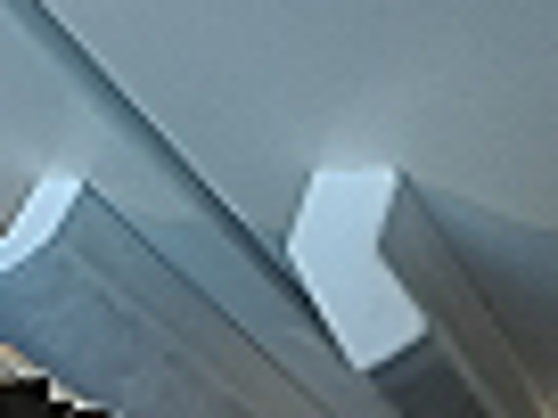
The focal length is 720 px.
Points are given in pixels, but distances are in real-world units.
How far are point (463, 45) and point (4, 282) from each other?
8.8cm

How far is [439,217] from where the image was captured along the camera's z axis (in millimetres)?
101

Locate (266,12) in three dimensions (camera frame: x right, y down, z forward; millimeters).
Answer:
(-1, -22, 80)

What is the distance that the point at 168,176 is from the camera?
0.380ft

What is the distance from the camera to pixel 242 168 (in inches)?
4.21

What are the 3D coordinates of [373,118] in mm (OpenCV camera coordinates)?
(11, -11, 89)

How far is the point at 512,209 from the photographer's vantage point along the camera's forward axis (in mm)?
94

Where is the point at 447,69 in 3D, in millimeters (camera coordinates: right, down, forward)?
(18, -15, 79)

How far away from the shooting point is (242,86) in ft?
0.301

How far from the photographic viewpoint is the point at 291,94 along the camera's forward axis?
9.0 centimetres

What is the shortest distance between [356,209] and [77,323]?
6.3 centimetres

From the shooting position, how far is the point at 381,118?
0.089 meters

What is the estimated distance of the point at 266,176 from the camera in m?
0.107

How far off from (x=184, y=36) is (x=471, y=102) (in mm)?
35

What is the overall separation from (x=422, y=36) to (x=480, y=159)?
2.0 cm

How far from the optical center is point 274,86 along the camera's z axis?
90 millimetres
